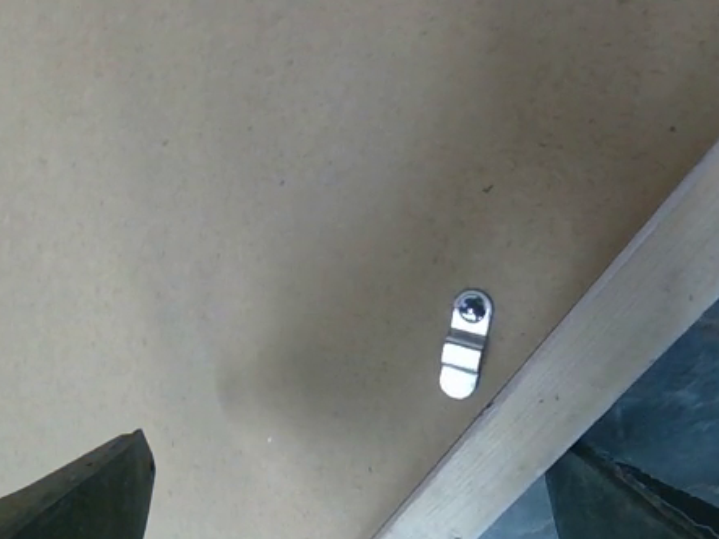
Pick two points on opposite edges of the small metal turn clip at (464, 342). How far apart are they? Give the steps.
Physical size ≈ 2.4 cm
Endpoints: (453, 396), (476, 291)
Apparent size = √((476 - 453)² + (396 - 291)²) = 107 px
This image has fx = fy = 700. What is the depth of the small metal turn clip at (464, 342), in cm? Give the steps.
Depth = focal length × physical size / apparent size = 700 × 2.4 / 107 = 15.7 cm
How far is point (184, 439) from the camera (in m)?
0.19
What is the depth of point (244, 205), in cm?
15.4
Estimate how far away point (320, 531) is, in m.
0.18
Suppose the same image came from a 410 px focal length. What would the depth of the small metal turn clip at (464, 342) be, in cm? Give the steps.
Depth = focal length × physical size / apparent size = 410 × 2.4 / 107 = 9.2 cm
